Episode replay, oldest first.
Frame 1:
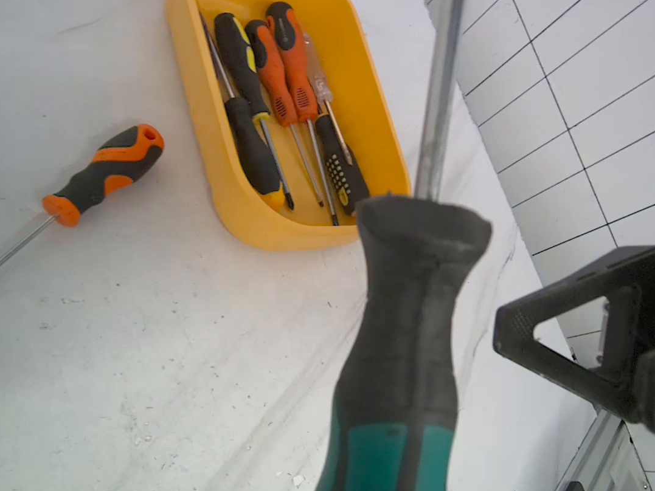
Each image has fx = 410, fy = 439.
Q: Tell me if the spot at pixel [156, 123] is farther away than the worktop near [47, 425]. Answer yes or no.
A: Yes
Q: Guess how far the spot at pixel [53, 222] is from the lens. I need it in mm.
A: Approx. 253 millimetres
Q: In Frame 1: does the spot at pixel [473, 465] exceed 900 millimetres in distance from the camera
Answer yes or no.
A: No
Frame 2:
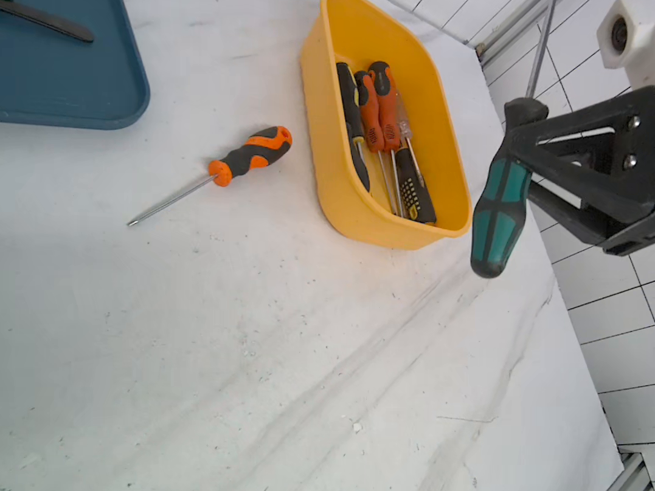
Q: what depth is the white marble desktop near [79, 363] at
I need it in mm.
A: Approx. 236 millimetres
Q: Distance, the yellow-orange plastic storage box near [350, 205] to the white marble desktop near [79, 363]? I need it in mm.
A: Approx. 211 millimetres
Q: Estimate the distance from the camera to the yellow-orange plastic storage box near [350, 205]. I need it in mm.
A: Approx. 343 millimetres
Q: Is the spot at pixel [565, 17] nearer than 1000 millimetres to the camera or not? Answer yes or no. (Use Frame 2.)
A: Yes
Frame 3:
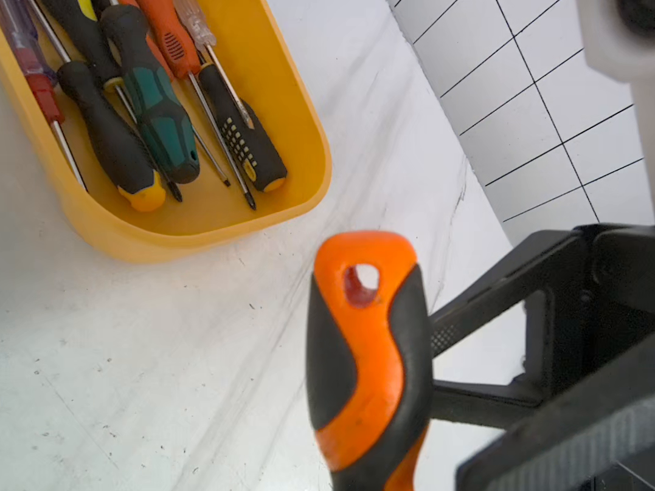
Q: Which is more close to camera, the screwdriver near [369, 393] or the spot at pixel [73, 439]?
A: The screwdriver near [369, 393]
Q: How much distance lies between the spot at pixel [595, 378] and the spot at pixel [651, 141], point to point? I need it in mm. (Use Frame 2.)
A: Approx. 604 millimetres
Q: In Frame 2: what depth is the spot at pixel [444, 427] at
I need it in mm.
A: Approx. 375 millimetres
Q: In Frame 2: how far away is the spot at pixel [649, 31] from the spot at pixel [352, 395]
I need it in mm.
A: Approx. 292 millimetres
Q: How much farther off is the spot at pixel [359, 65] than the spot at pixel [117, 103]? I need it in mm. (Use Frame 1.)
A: Approx. 82 millimetres
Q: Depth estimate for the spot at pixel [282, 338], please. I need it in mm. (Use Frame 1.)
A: Approx. 309 millimetres
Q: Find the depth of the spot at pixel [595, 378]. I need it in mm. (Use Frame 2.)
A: Approx. 642 millimetres
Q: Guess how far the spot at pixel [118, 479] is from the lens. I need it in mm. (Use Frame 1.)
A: Approx. 224 millimetres
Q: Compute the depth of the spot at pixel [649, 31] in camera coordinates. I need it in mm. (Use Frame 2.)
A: Approx. 212 millimetres
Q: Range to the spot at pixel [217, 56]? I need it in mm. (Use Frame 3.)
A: Approx. 328 millimetres
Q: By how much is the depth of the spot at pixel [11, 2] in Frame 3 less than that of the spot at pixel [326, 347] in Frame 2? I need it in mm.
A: 91 millimetres
